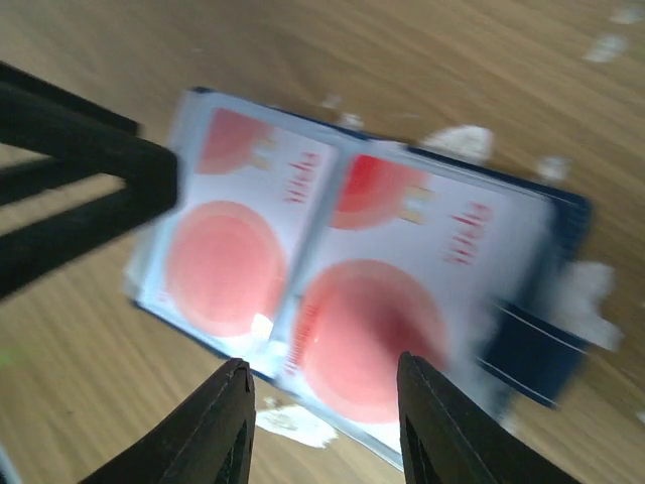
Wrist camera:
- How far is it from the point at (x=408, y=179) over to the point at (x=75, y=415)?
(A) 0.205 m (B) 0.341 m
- A
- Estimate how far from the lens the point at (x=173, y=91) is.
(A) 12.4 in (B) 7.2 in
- B
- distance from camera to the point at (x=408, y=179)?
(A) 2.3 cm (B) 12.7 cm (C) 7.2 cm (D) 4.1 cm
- B
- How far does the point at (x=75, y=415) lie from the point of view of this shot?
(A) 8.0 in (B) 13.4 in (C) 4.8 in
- A
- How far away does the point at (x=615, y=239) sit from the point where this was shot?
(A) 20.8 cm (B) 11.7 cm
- B
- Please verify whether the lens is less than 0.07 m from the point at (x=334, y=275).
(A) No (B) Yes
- A
